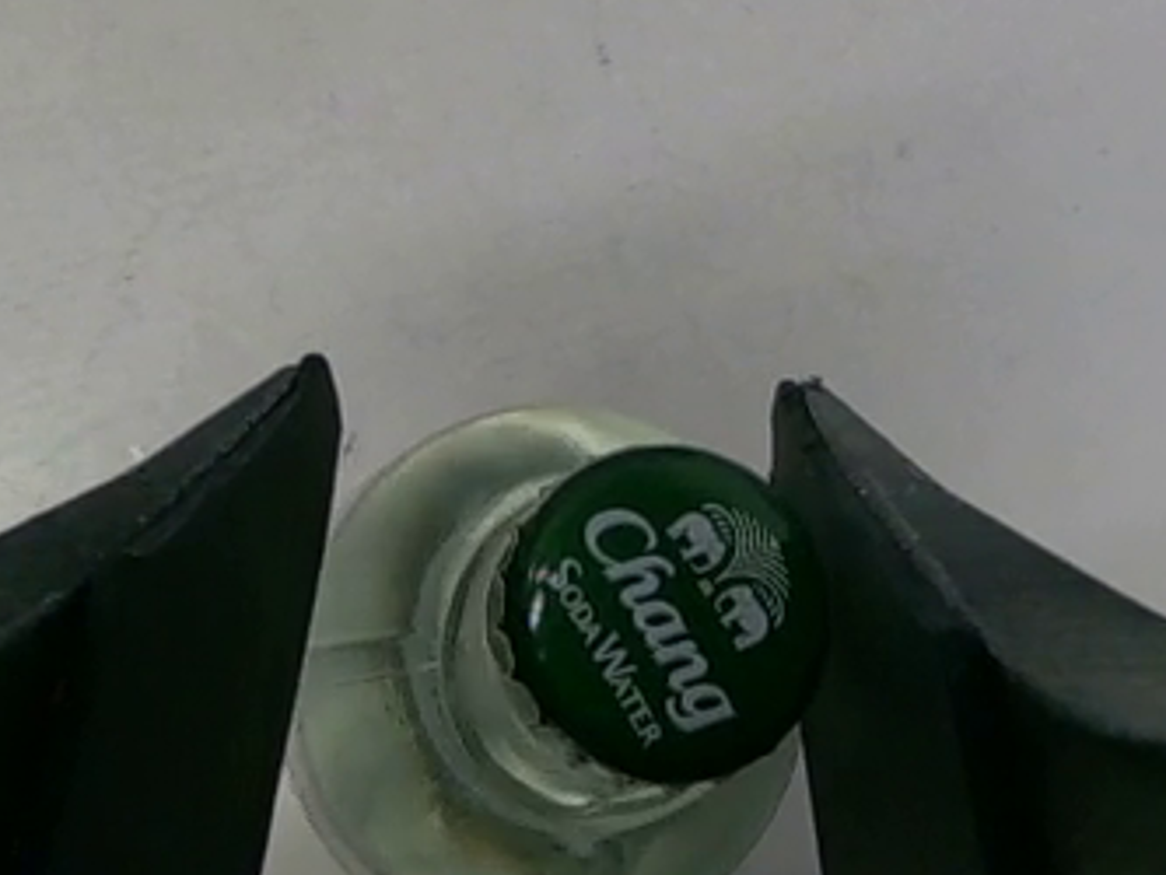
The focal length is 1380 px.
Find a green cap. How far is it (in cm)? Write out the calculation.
Position in the image: (667, 617)
Edges: (550, 496), (785, 731)
Apparent size = √((785 − 550)² + (731 − 496)²) = 332 px
Real size ≈ 2.7 cm
Distance from the camera = focal length × real size ÷ apparent size = 1380 × 2.7 ÷ 332 = 11.2 cm
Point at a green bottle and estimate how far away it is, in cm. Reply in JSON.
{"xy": [565, 652], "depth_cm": 11.3}
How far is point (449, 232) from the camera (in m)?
0.297
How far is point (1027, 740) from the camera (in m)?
0.062
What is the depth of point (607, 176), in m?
0.309
